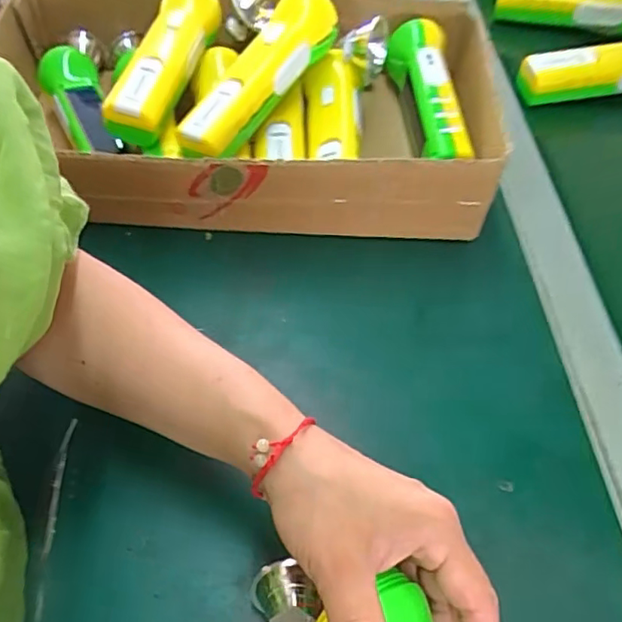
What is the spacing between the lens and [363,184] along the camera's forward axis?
428 mm

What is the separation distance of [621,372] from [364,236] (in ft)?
0.686

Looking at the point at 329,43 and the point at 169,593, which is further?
the point at 329,43

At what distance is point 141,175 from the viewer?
424 millimetres

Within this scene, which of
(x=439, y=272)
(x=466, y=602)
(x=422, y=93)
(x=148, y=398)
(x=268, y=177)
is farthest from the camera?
(x=422, y=93)

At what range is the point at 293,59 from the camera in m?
0.470

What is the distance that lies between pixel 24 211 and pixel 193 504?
201 mm

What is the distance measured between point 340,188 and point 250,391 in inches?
8.36

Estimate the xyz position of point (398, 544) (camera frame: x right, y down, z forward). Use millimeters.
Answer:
(36, 100, 234)

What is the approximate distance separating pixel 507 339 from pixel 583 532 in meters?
0.139

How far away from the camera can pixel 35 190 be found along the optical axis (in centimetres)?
22.5

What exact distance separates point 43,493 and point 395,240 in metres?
0.326

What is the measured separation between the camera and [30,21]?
0.565 meters

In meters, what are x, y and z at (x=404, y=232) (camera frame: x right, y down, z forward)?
(0.069, -0.057, 0.471)

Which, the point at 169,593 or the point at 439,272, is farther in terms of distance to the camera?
the point at 439,272

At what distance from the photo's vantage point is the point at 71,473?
0.337 m

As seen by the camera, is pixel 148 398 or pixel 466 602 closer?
pixel 466 602

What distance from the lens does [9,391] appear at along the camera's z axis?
1.156 ft

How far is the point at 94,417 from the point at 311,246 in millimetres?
222

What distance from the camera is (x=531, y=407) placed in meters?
0.393

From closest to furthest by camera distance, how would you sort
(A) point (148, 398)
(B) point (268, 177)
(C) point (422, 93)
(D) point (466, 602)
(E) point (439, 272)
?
(D) point (466, 602) → (A) point (148, 398) → (B) point (268, 177) → (E) point (439, 272) → (C) point (422, 93)

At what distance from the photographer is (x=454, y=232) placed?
1.540ft

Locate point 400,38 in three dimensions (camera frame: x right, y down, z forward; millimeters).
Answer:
(76, -245, 579)
